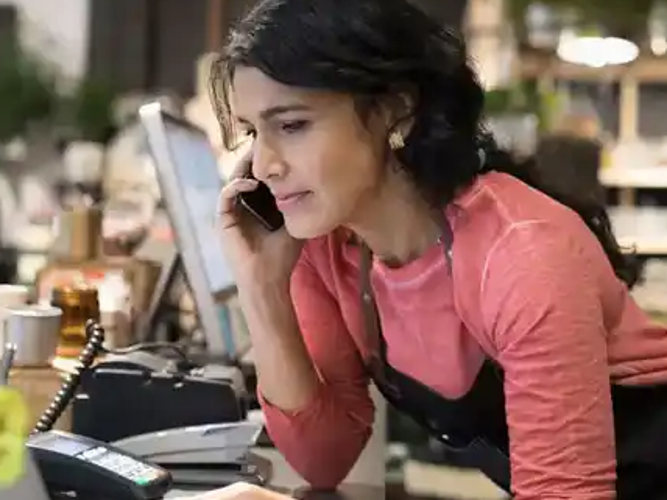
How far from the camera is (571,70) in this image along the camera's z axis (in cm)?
496

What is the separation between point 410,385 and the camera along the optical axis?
1291 millimetres

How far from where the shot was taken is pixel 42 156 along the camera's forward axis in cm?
613

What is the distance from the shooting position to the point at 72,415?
4.95 feet

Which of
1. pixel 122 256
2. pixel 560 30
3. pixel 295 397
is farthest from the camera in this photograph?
pixel 560 30

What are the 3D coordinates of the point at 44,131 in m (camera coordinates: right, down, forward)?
(-1.37, -0.56, 5.96)

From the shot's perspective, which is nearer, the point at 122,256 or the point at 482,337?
the point at 482,337

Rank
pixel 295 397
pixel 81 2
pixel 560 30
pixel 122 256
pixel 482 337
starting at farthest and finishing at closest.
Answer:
pixel 81 2, pixel 560 30, pixel 122 256, pixel 295 397, pixel 482 337

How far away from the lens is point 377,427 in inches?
60.4

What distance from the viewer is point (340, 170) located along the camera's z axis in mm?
1180

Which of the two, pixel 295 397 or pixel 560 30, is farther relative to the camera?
pixel 560 30

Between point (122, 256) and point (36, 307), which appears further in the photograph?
point (122, 256)

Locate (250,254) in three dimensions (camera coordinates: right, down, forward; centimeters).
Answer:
(-10, 1, 141)

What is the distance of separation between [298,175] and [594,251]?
11.5 inches

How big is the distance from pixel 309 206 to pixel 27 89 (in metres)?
4.74

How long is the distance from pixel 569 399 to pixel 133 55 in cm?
532

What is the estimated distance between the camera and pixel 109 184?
5569mm

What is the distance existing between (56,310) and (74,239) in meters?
0.82

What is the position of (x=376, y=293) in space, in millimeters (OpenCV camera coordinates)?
(46, 47, 1309)

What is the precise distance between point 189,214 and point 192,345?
2.02 ft

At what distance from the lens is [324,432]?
1388mm

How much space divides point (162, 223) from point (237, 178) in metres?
2.11

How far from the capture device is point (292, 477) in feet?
4.72
